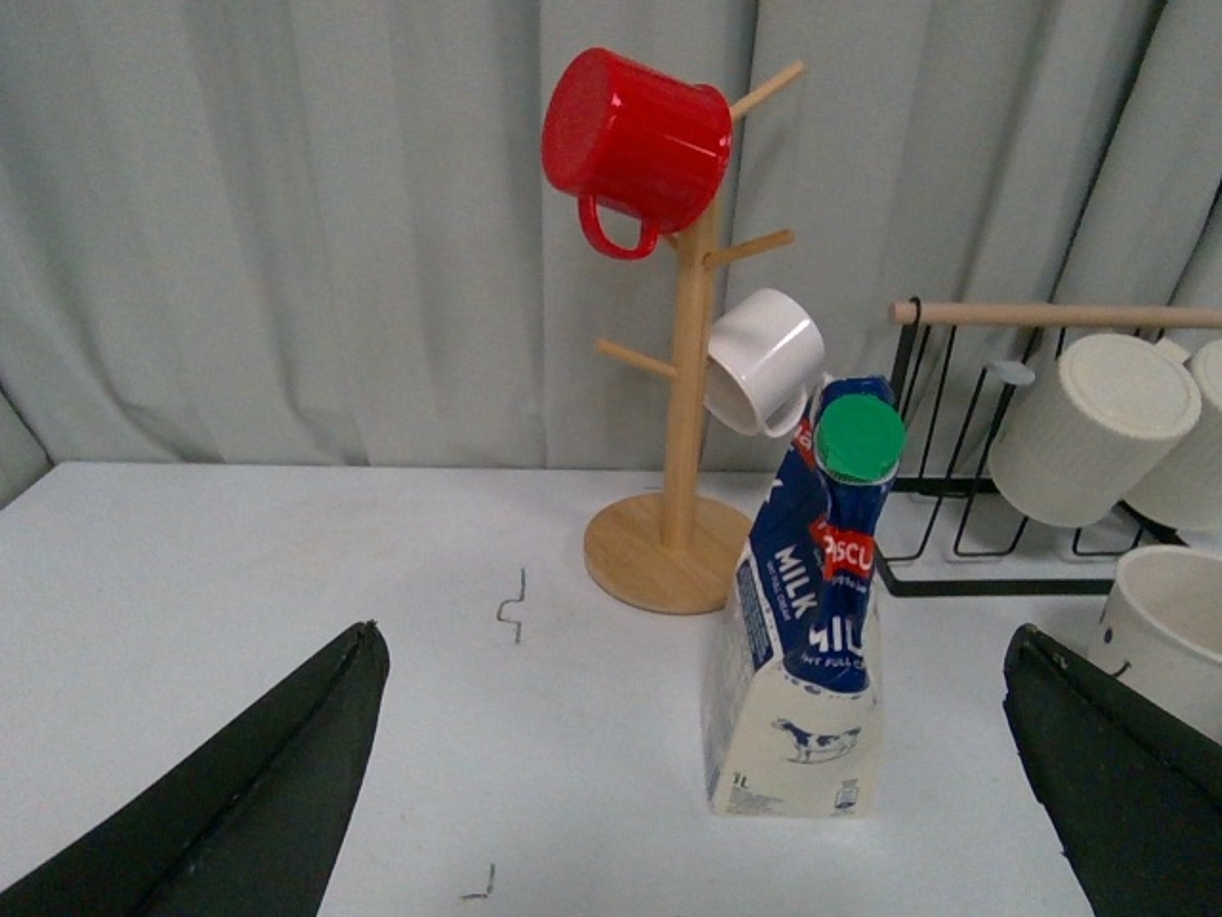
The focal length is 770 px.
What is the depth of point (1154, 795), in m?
0.07
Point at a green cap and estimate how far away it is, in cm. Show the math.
Location: (860, 434)
Edge pixels: (818, 437), (904, 437)
Apparent size = 904 - 818 = 86 px
True size: about 3.0 cm
Distance from the camera = focal length * true size / apparent size = 770 * 3.0 / 86 = 26.9 cm
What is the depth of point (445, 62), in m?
0.45
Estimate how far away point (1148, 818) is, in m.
0.08
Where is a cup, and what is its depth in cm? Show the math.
Location: (638, 138)
Edge pixels: (597, 249), (660, 72)
Apparent size = sqrt((660 - 597)^2 + (249 - 72)^2) = 188 px
True size: about 8.5 cm
Distance from the camera = focal length * true size / apparent size = 770 * 8.5 / 188 = 34.8 cm
